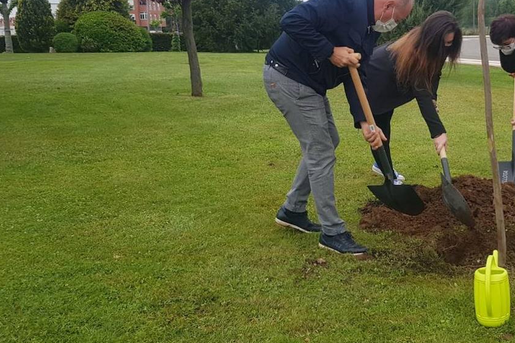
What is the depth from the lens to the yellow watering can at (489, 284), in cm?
255.1
